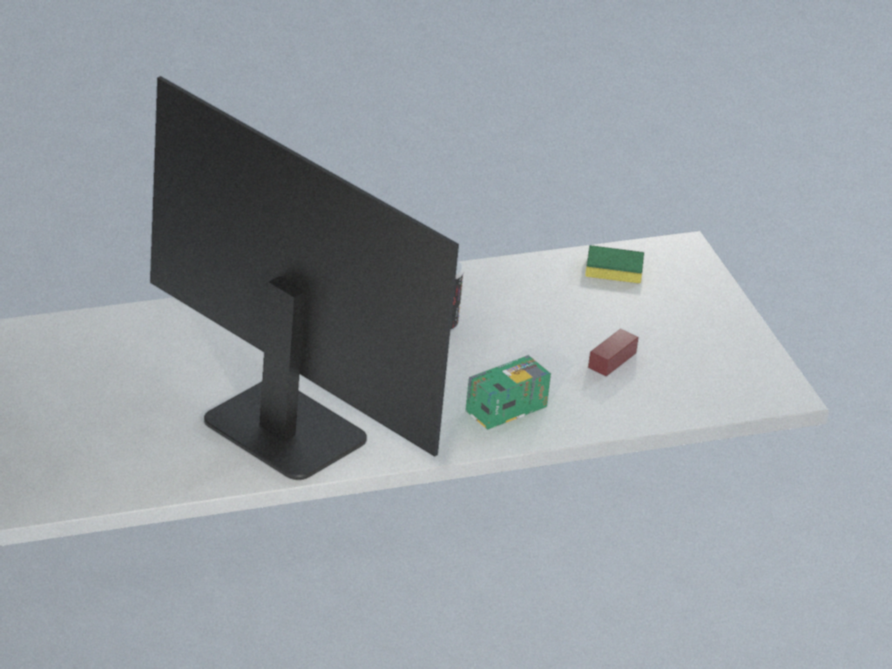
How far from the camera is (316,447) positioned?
198.33 inches

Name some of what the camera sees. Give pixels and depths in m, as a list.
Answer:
- monitor (300, 287): 4.912 m
- sponge (615, 264): 5.496 m

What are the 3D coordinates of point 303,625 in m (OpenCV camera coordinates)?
(-0.254, 0.520, 5.827)

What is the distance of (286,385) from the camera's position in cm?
498.5

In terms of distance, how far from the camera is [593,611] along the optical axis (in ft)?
19.438

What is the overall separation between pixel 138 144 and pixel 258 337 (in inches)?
84.84

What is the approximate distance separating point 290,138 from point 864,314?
1.333 meters

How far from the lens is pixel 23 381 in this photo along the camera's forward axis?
16.843 ft

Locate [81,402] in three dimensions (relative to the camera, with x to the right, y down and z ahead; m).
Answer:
(-0.570, 0.106, 5.101)

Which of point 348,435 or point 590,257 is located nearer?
point 348,435

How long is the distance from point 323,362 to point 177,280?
317mm

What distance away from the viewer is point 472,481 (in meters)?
6.215

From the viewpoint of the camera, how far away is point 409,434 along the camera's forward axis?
15.979ft

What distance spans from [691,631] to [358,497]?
69.5cm

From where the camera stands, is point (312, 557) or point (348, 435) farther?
point (312, 557)

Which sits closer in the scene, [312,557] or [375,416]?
[375,416]

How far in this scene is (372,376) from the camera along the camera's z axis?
4878mm

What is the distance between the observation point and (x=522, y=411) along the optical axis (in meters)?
5.156
